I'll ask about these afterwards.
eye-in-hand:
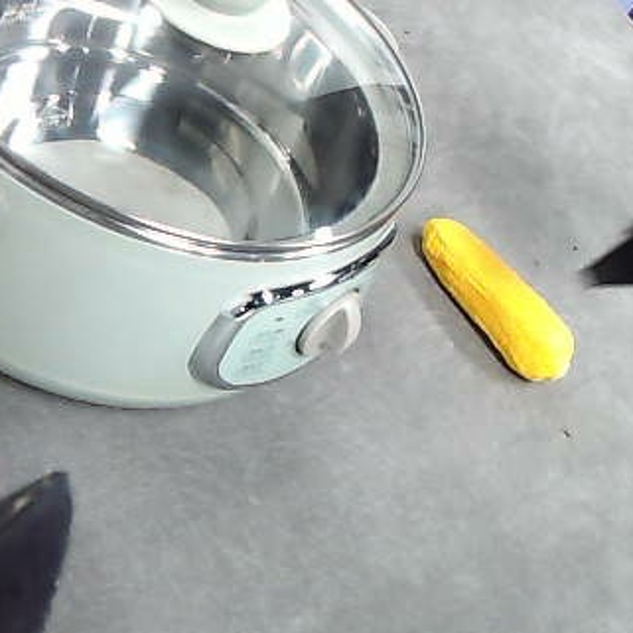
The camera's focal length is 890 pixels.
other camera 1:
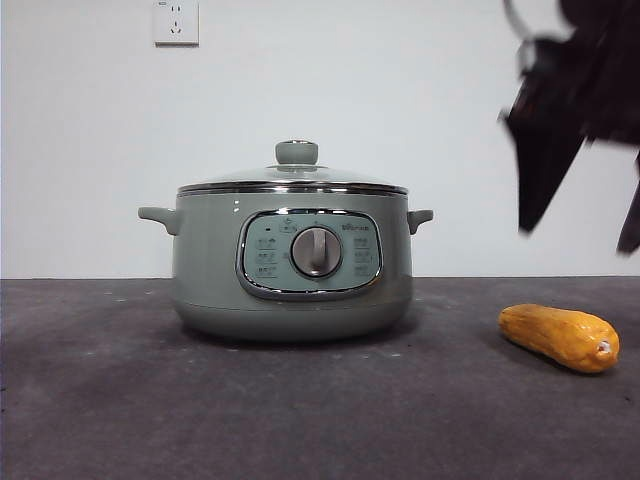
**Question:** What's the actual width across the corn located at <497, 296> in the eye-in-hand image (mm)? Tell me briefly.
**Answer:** About 44mm, judging by the image.

